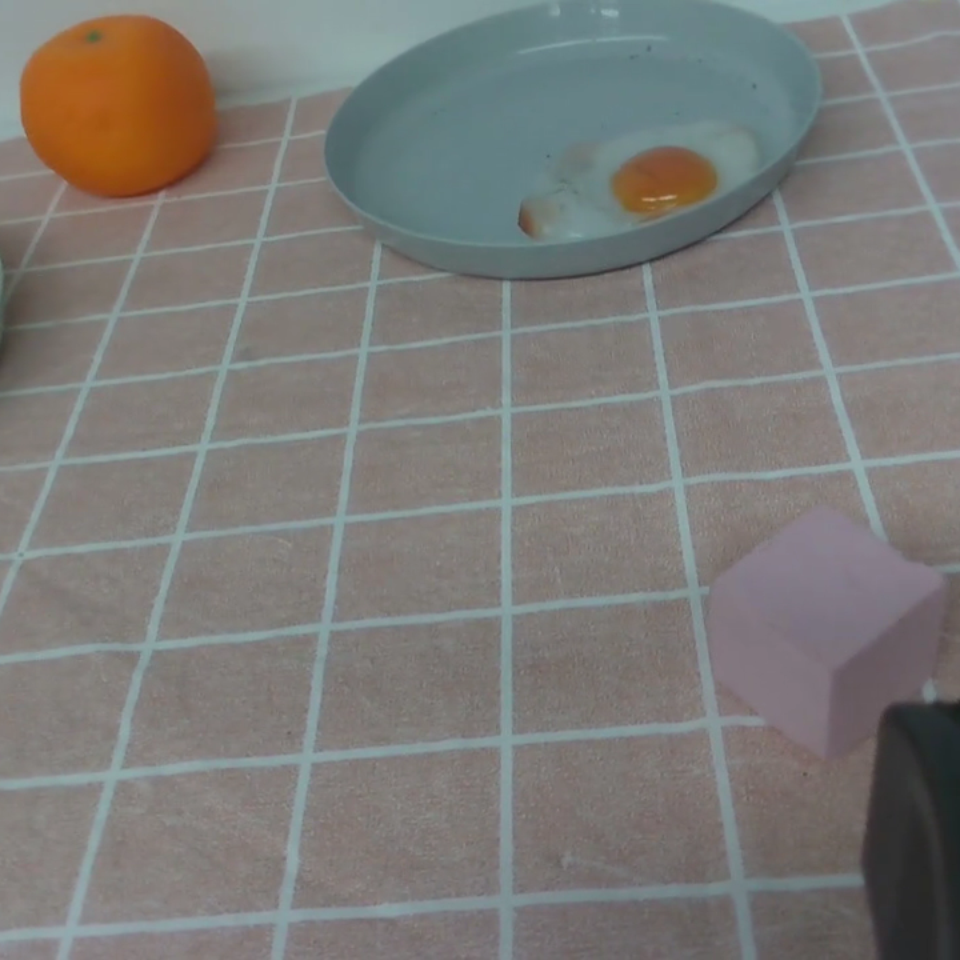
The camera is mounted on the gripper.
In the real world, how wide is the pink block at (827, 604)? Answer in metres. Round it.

0.05

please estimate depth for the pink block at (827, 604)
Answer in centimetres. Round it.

25

